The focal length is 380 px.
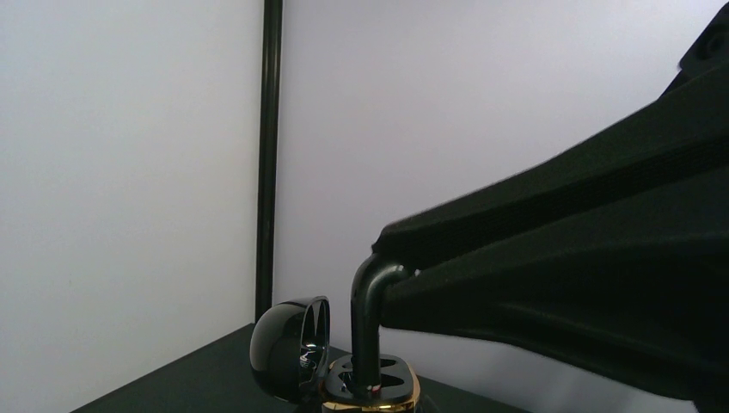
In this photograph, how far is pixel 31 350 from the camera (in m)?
0.497

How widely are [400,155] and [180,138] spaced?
39.7 centimetres

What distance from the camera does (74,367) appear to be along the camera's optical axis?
0.546m

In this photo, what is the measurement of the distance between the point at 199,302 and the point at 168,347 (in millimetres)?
94

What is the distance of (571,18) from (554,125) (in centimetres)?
16.1

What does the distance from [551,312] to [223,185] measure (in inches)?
30.08

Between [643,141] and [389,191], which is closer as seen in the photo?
[643,141]

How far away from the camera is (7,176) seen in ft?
1.487

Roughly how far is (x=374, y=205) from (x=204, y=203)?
33.1cm

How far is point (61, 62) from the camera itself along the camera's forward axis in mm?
486

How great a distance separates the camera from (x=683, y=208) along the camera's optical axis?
55 mm

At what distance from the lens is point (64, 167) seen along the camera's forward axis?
19.83 inches

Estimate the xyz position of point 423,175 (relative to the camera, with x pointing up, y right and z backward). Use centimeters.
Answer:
(6.4, 10.4, -69.9)

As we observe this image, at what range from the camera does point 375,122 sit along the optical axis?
734mm

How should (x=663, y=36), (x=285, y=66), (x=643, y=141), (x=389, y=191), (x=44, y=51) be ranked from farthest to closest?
(x=285, y=66) → (x=389, y=191) → (x=663, y=36) → (x=44, y=51) → (x=643, y=141)

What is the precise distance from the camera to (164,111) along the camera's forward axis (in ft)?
2.041

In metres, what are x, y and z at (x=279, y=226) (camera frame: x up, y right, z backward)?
(-0.040, -0.204, -0.869)

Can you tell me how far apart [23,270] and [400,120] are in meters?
0.610

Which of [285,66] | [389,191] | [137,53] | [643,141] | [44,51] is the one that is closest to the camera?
[643,141]

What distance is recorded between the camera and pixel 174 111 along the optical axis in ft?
2.097

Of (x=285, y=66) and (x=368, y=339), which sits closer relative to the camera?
(x=368, y=339)

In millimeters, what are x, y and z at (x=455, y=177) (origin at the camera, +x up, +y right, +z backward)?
(57, 157, -672)
